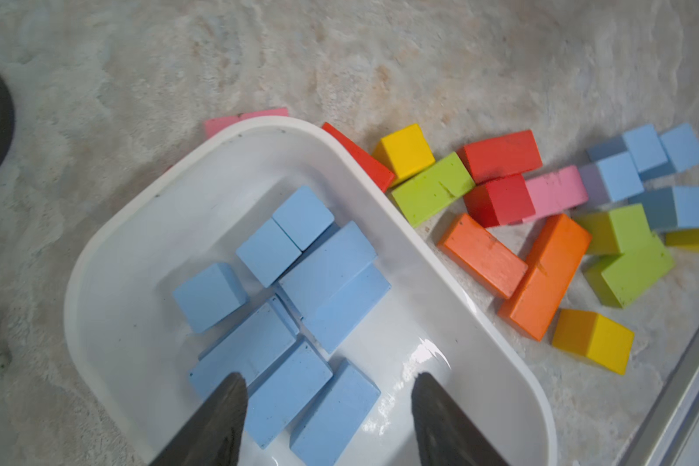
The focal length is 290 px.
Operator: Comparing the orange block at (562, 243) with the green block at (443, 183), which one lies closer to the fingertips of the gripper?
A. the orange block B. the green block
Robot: B. the green block
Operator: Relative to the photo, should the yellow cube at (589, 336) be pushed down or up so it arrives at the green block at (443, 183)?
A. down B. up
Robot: B. up
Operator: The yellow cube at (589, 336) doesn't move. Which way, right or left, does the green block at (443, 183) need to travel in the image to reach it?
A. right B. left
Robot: A. right
